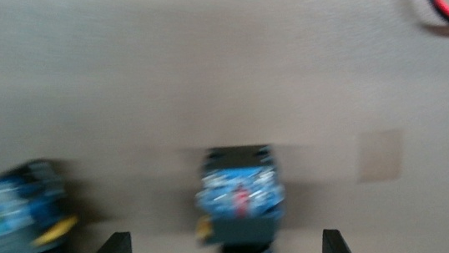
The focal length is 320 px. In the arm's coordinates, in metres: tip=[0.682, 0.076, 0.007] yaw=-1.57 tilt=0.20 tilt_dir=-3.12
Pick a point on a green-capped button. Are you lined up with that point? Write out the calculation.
Green-capped button: at (240, 233)
Going straight down, the gripper lands at: (229, 237)
Error right in the image ≈ 0.006 m
Error up in the image ≈ 0.011 m
Image right, in the arm's axes = (cos(yaw), sin(yaw)) = (cos(-1.57), sin(-1.57)) = (0.001, -1.000)
Image up, in the arm's axes = (-sin(yaw), cos(yaw)) = (1.000, 0.001)
Move = error right × image right + error up × image up = 0.006 × (0.001, -1.000) + 0.011 × (1.000, 0.001) = (0.011, -0.006) m
New position = tip + move = (0.682, 0.076) + (0.011, -0.006) = (0.693, 0.070) m
Length of the move = √(0.011² + (-0.006)²) = 0.013 m
Lined up (within 0.02 m)? 0.013 < 0.02, so yes
